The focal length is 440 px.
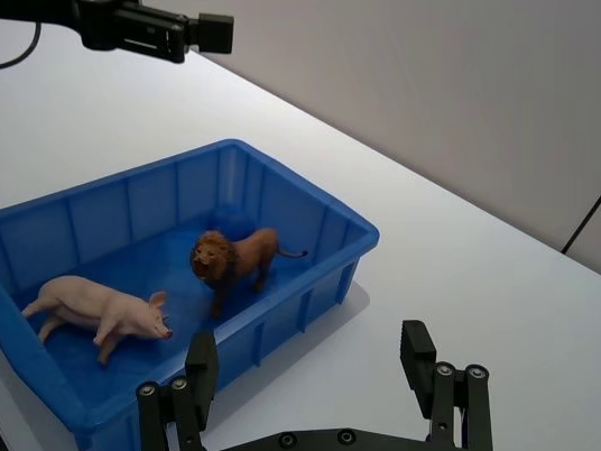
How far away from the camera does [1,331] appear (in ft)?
0.740

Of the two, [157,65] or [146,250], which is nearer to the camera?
[146,250]

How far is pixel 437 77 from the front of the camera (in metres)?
0.521

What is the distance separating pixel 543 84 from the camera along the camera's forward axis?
0.450m

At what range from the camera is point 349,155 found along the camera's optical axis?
585mm

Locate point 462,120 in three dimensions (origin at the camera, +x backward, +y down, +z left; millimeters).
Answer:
(-520, -123, -190)

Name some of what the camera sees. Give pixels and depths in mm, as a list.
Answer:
- brown plastic lion doll (232, 263): 318 mm
- white table (478, 260): 454 mm
- bright blue rectangular plastic box (310, 204): 377 mm
- pink plastic pig doll (102, 312): 288 mm

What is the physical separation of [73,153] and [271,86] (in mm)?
333

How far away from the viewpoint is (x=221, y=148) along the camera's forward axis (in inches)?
16.06

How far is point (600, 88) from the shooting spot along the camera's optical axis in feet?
1.371

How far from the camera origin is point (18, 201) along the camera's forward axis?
40.9 centimetres

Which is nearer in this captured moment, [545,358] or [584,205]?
[545,358]

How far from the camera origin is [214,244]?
0.993ft

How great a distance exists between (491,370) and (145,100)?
1.752 feet

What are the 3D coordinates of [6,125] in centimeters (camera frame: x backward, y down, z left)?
(-50.2, -11.6, 34.0)

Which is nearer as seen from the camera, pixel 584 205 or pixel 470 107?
pixel 584 205

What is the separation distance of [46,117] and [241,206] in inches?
11.37

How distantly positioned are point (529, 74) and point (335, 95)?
0.844 feet
